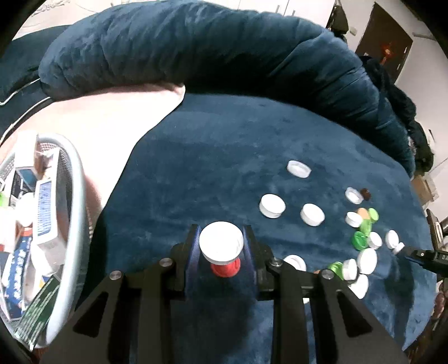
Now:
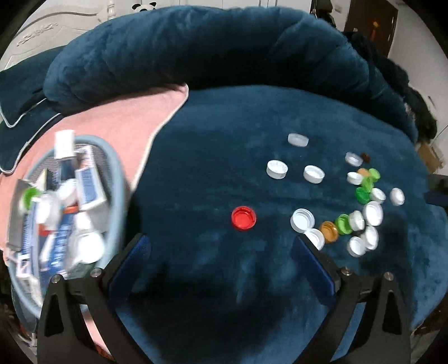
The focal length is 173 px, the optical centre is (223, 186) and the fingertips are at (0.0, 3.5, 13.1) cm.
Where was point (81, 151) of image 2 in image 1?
[49, 154]
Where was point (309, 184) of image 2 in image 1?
[306, 226]
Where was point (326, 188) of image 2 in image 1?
[323, 232]
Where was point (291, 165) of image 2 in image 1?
[288, 200]
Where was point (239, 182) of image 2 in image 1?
[225, 215]
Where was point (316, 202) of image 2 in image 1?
[311, 248]
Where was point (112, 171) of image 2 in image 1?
[72, 190]
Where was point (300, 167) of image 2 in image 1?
[297, 203]
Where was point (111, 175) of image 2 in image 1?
[70, 195]
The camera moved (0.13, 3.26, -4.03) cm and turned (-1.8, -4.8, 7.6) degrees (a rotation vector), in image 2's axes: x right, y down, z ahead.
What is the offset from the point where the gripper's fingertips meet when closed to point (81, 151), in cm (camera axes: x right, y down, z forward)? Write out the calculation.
In image 1: (49, 154)
Lens distortion: too large to triangulate
Estimated depth ≈ 16.9 cm
Right of the camera ≈ -18.9 cm
Down from the camera ≈ -4.7 cm
Offset = (right, down, depth) - fingertips = (-18.9, -4.7, 16.9) - (0.0, 3.5, 13.1) = (-18.9, -8.2, 3.8) cm
Between the fingers? no
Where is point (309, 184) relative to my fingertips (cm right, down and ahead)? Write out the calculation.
In image 1: (306, 226)
Lens distortion: too large to triangulate
Estimated depth ≈ 23.7 cm
Right of the camera ≈ 12.9 cm
Down from the camera ≈ -0.4 cm
Offset = (right, down, depth) - fingertips = (12.9, -0.4, 23.7) - (0.0, 3.5, 13.1) = (12.9, -3.9, 10.6) cm
Between the fingers? no
